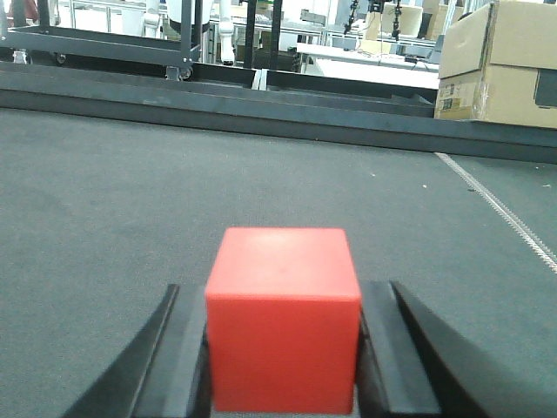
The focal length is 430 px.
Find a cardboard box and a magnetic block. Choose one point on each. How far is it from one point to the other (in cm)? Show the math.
Cardboard box: at (498, 70), depth: about 92.7 cm
Magnetic block: at (283, 296), depth: about 8.6 cm
Difference across the image: about 55.1 cm
Depth difference = 92.7 - 8.6 = 84.1 cm
Straight-line distance = sqrt(difference across the image^2 + depth difference^2) = sqrt(55.1^2 + 84.1^2) = 100.5 cm
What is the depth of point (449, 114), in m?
1.06
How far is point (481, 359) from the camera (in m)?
0.08
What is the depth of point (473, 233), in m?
0.65
